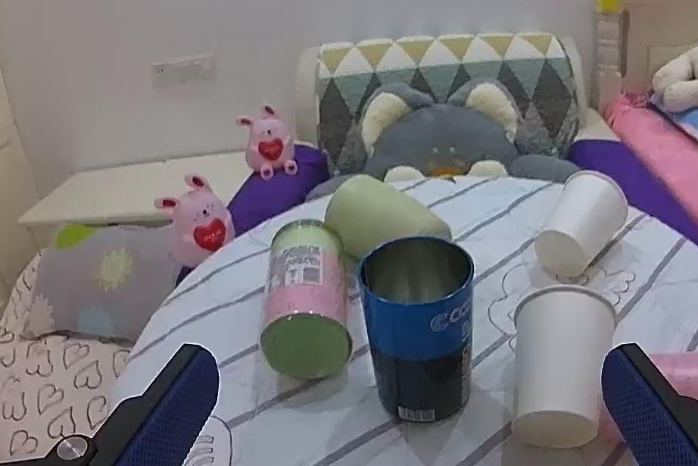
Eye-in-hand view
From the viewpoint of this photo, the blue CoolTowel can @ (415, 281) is 291 mm away.
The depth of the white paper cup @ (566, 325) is 269 mm.
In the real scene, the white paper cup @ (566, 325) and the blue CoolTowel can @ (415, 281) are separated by 99 mm, point to point.
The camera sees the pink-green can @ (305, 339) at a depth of 307 mm.
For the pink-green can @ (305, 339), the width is 59 mm.
